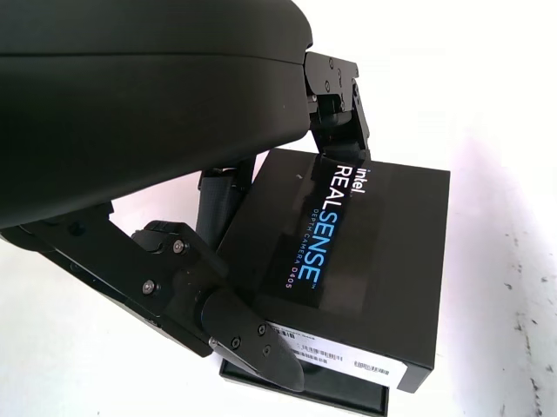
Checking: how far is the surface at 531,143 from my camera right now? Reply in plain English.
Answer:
The distance from the camera to the surface at 531,143 is 323 millimetres.
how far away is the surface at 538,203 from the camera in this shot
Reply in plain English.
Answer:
The surface at 538,203 lies at roughly 294 millimetres from the camera.
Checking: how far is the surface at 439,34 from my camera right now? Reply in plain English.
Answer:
The camera sees the surface at 439,34 at a depth of 390 millimetres.
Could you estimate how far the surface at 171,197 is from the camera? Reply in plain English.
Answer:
From where the picture was taken, the surface at 171,197 is about 279 millimetres away.
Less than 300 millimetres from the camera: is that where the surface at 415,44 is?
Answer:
No
